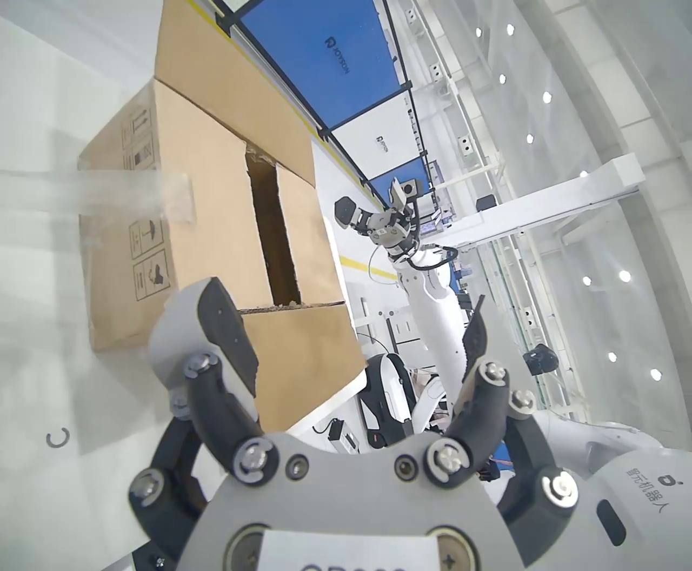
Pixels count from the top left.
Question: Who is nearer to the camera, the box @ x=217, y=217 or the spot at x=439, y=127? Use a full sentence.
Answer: For the box @ x=217, y=217 versus the spot at x=439, y=127, closer to the camera is the box @ x=217, y=217.

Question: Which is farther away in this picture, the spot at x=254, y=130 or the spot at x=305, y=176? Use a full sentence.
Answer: Of the two, the spot at x=254, y=130 and the spot at x=305, y=176, the farther is the spot at x=305, y=176.

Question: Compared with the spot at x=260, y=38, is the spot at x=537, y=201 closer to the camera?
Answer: no

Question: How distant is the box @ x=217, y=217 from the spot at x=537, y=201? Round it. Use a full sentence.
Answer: The vector from the spot at x=537, y=201 to the box @ x=217, y=217 has a length of 6.08 m.

